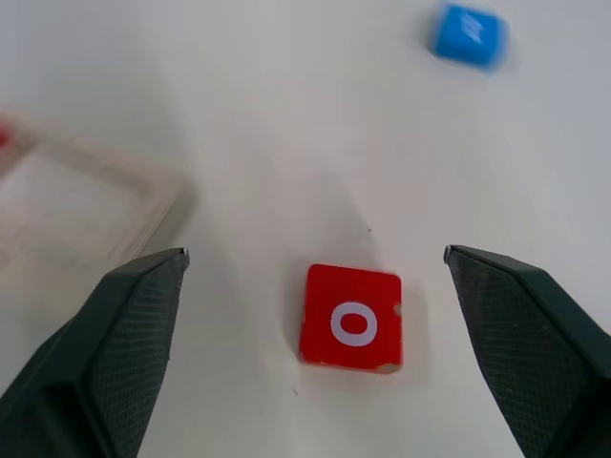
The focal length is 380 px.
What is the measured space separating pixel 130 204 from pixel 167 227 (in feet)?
0.06

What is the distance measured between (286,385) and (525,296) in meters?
0.08

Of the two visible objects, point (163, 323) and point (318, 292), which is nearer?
point (163, 323)

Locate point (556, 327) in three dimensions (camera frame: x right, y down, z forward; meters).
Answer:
(0.043, 0.017, 0.063)

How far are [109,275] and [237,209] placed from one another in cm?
7.6

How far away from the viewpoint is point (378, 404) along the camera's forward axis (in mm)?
116

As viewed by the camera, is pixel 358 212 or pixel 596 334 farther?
pixel 358 212

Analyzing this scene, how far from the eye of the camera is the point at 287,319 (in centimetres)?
12.9

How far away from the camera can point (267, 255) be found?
0.460ft

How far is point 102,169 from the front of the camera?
15.0cm

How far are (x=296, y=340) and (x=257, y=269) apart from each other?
29mm

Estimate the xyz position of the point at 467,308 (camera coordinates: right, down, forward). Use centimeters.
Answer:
(4.2, 2.0, 9.5)

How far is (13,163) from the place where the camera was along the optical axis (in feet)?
0.49

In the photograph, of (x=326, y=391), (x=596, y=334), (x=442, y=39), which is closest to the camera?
(x=596, y=334)

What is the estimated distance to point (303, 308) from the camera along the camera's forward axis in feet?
0.42

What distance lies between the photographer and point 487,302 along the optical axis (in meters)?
0.08

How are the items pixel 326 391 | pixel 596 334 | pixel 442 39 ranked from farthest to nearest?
pixel 442 39 > pixel 326 391 > pixel 596 334

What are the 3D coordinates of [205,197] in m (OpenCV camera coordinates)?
(-0.037, -0.013, 0.150)

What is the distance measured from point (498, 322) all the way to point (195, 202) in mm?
113

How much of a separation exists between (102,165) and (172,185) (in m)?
0.03

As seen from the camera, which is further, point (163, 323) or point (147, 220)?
point (147, 220)

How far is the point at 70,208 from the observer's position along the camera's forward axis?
0.461 ft

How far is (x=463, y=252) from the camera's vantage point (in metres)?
0.10
